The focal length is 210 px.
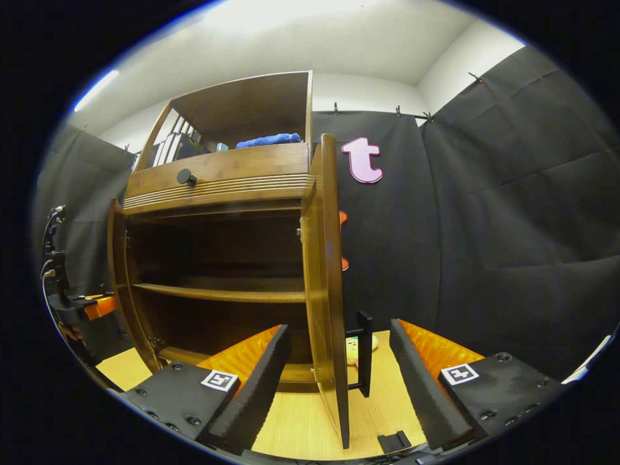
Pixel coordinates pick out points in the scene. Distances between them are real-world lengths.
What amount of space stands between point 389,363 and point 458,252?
647mm

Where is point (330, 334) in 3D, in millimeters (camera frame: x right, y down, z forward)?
(13, 82, 130)

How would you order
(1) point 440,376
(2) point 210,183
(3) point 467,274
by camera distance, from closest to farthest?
(1) point 440,376, (2) point 210,183, (3) point 467,274

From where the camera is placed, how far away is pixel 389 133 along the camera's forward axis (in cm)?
94.7

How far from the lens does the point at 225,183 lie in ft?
1.242

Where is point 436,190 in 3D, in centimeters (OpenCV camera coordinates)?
(65.3, -25.8, 91.1)

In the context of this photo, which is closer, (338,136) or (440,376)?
(440,376)

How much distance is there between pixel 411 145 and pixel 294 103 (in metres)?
0.688

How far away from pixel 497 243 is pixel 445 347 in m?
0.846

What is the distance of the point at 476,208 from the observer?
697 mm

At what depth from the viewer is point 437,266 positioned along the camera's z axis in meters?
0.842

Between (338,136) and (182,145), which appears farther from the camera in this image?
(338,136)

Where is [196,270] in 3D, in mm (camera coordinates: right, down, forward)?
(-430, 157, 678)

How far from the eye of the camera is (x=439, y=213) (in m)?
0.887

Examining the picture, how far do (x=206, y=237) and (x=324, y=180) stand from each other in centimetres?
68.2

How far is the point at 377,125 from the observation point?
0.958 meters

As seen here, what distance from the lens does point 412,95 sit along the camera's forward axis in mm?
1032

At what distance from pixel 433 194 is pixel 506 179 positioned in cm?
40.2

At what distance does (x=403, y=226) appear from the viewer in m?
0.877

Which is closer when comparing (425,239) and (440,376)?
(440,376)

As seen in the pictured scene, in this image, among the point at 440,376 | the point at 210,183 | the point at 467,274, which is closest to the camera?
the point at 440,376

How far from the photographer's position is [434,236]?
862 millimetres

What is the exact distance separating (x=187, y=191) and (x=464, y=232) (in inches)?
41.63
